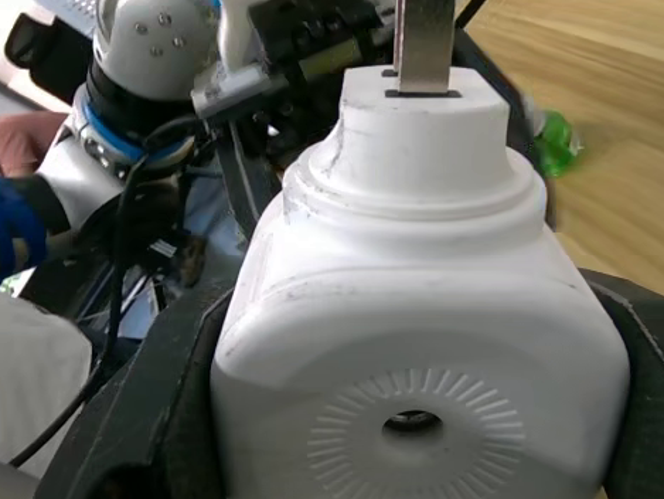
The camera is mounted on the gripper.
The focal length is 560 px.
Prompt: Camera-to-point (x=145, y=92) range, in metres? Just the number.
Response: 0.267

Prompt: How much further away from here is point (x=644, y=275) than point (x=317, y=105), in metres? Just the number.
Response: 0.165

Prompt: Would point (x=640, y=156) be farther from the viewpoint than point (x=467, y=416)?
Response: yes

Prompt: depth from camera for point (x=637, y=248)
(in metres) Just the number.
Response: 0.349

Prompt: How far is point (x=145, y=92) located from point (x=637, y=248), in metres? Just the number.
Response: 0.307

Prompt: Tell me the distance between the camera and point (x=190, y=349). (in metres) Just the number.
Response: 0.074

Prompt: Measure how far point (x=190, y=349) and point (x=317, y=105) are from each other. (in metres) Just the number.
Response: 0.114

